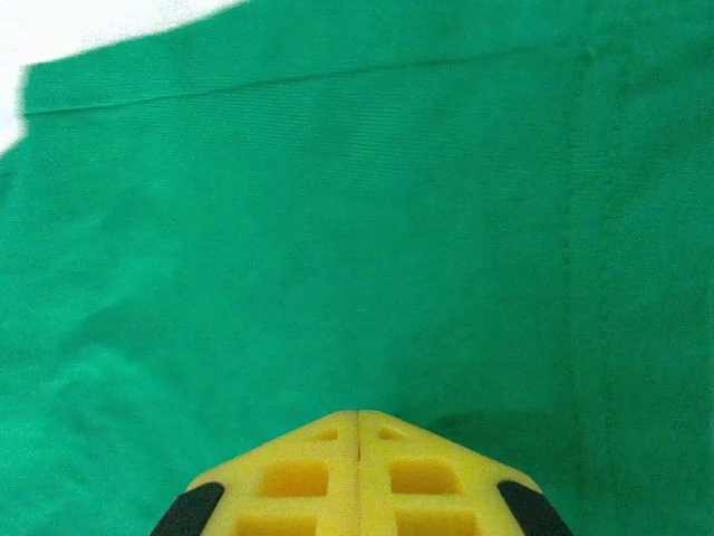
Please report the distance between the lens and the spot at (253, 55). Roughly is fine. It's roughly 0.10 meters from the lens.
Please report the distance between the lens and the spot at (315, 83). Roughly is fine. It's roughly 0.09 meters from the lens.
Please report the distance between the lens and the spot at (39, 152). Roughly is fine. It's roughly 0.15 meters from the lens.
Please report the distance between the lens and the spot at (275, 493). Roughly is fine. It's roughly 0.07 meters from the lens.
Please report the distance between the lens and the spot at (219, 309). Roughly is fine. It's roughly 0.12 meters from the lens.
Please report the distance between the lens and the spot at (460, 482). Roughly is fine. It's roughly 0.07 meters from the lens.
